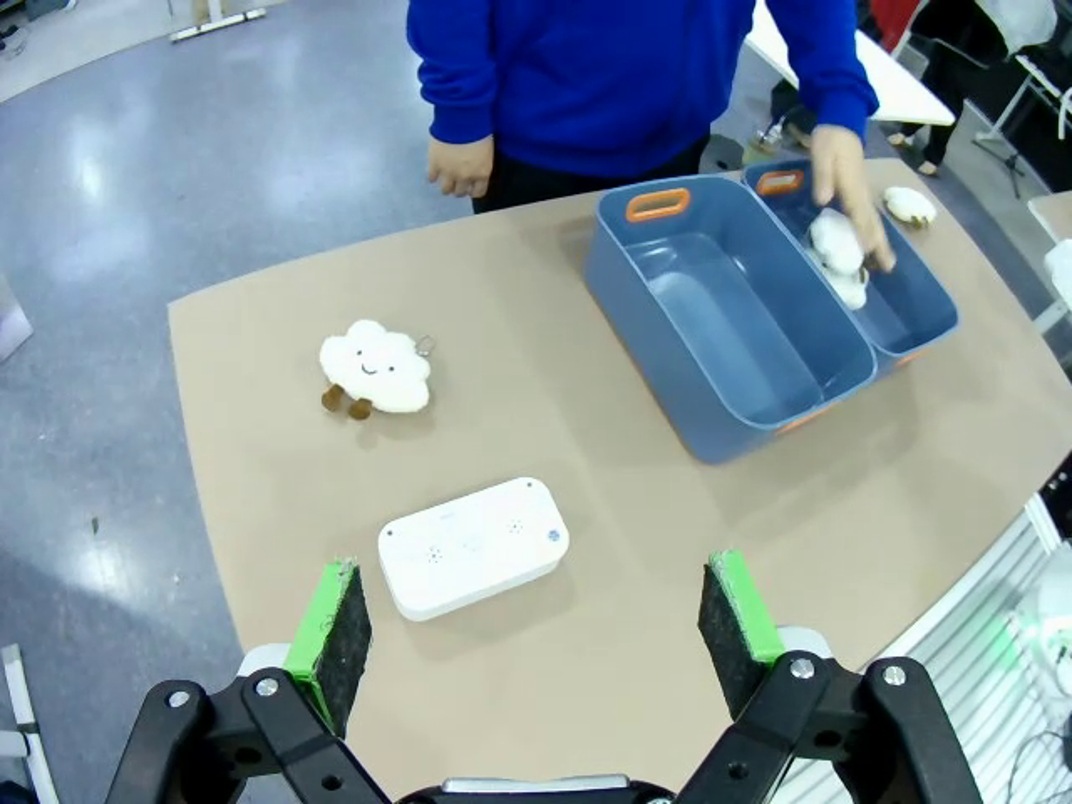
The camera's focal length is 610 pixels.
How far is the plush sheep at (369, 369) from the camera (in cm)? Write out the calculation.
True span ≈ 9.2 cm
Edge pixels: (324, 371), (429, 367)
Span in the image = √((429 - 324)² + (371 - 367)²) = 105 px
Depth = focal length · true span / span in the image = 610 · 9.2 / 105 = 53.4 cm
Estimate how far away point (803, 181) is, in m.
0.70
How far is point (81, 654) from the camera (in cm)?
102.7
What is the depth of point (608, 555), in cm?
49.4
